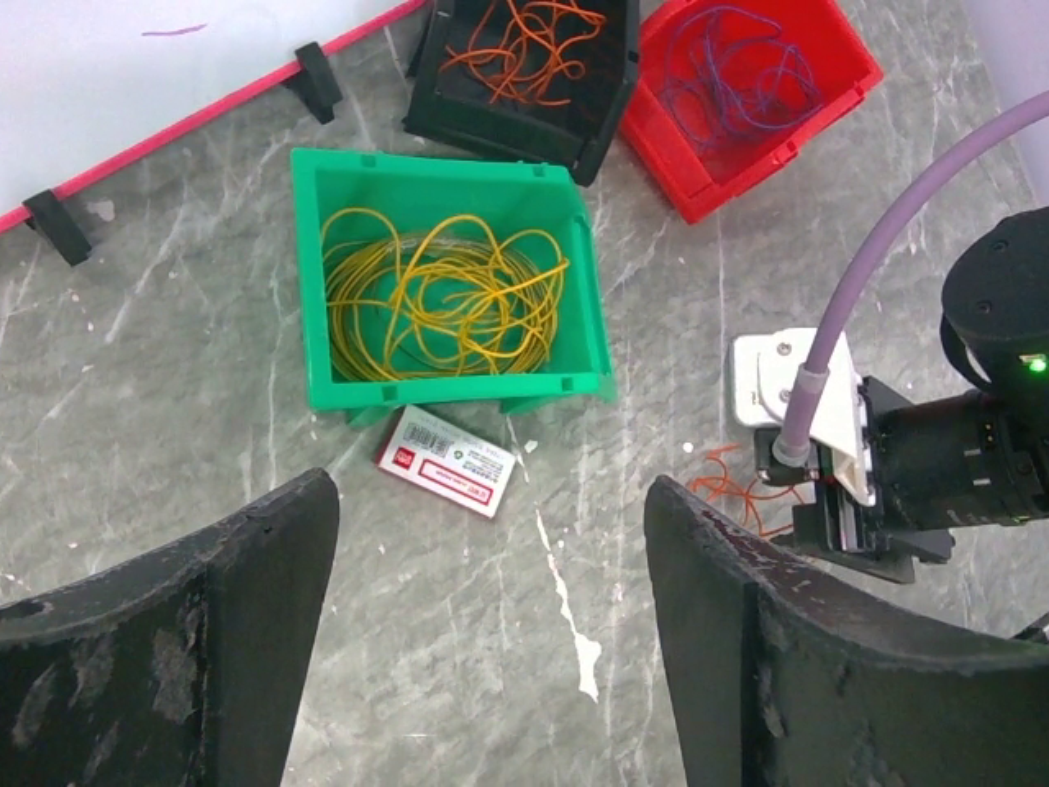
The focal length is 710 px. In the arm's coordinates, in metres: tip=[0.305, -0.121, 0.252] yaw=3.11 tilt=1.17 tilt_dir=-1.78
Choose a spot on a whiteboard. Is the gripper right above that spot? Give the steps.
Whiteboard: pixel (0, 97)
Going straight down, the gripper lands at: (323, 533)
Offset right in the image ≈ -0.158 m
Offset up in the image ≈ 0.174 m
Image right, in the arm's axes = (cos(yaw), sin(yaw)) = (cos(3.11), sin(3.11)) = (-1.000, 0.032)
Image up, in the arm's axes = (-sin(yaw), cos(yaw)) = (-0.032, -1.000)
Move = offset right × image right + offset up × image up = -0.158 × (-1.000, 0.032) + 0.174 × (-0.032, -1.000) = (0.152, -0.179) m
New position = tip + move = (0.305, -0.121) + (0.152, -0.179) = (0.457, -0.300) m
Distance to move = √(0.152² + (-0.179)²) = 0.235 m
Lined up (within 0.02 m)? 0.235 ≥ 0.02, so no
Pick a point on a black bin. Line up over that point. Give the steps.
Black bin: pixel (522, 77)
Going straight down, the gripper lands at: (323, 533)
Offset right in the image ≈ 0.100 m
Offset up in the image ≈ 0.291 m
Image right, in the arm's axes = (cos(yaw), sin(yaw)) = (cos(3.11), sin(3.11)) = (-1.000, 0.032)
Image up, in the arm's axes = (-sin(yaw), cos(yaw)) = (-0.032, -1.000)
Move = offset right × image right + offset up × image up = 0.100 × (-1.000, 0.032) + 0.291 × (-0.032, -1.000) = (-0.109, -0.288) m
New position = tip + move = (0.305, -0.121) + (-0.109, -0.288) = (0.196, -0.409) m
Distance to move = √((-0.109)² + (-0.288)²) = 0.308 m
Lined up before moving (within 0.02 m)? 0.308 ≥ 0.02, so no
